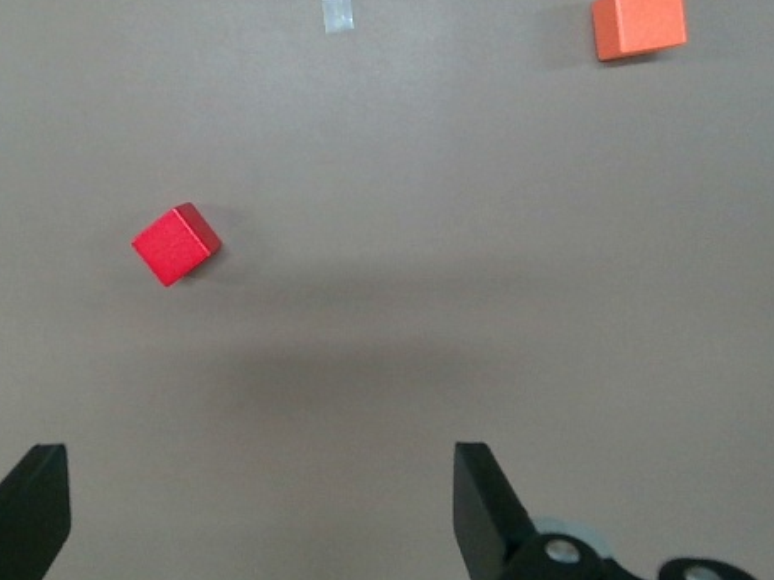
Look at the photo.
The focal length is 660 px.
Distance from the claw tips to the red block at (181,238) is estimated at 38 centimeters.
